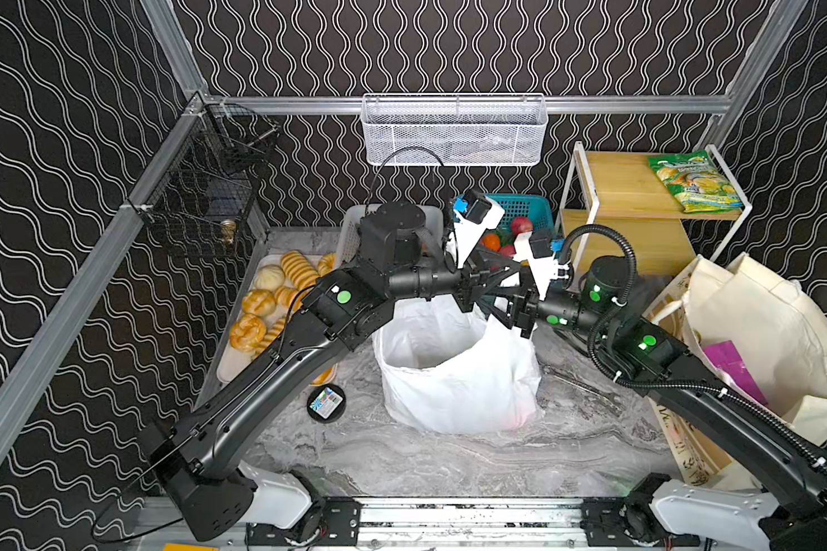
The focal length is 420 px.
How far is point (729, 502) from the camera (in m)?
0.54
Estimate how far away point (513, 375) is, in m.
0.74
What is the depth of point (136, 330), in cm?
75.3
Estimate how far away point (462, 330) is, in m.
0.86
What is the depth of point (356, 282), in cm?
49.6
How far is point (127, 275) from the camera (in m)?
0.74
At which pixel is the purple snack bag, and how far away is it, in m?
(725, 354), 0.805 m
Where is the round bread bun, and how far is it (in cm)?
(250, 331), 96.4 cm
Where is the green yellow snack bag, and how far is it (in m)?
(699, 186), 0.800 m
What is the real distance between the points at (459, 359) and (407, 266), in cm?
25.4
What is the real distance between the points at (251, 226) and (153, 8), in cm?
56.6
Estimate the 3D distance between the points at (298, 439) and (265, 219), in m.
0.67
